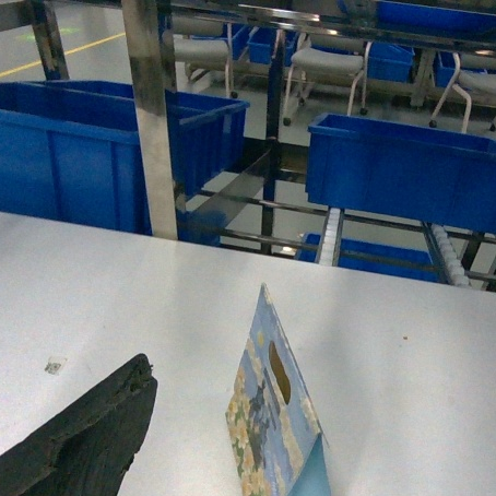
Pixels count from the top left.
[request] What's the distance from the claw tips to the gift bag at pixel (274, 428)?
[reply] 21.0 centimeters
